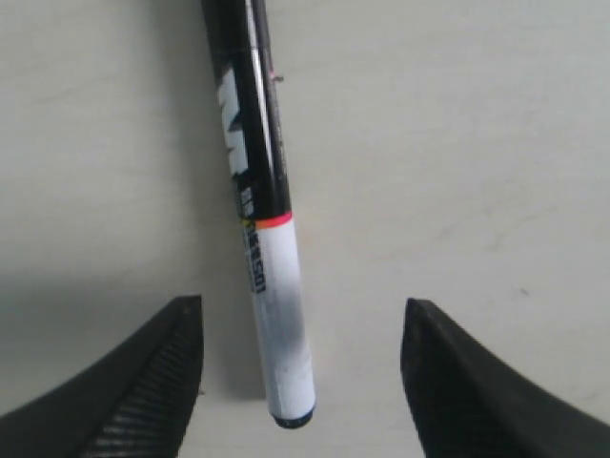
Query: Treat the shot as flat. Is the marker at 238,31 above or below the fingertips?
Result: above
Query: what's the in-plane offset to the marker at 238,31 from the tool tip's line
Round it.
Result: left 0.02 m; up 0.07 m
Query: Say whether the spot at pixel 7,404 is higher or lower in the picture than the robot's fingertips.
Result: lower
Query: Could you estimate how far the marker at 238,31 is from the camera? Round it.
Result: 0.11 m
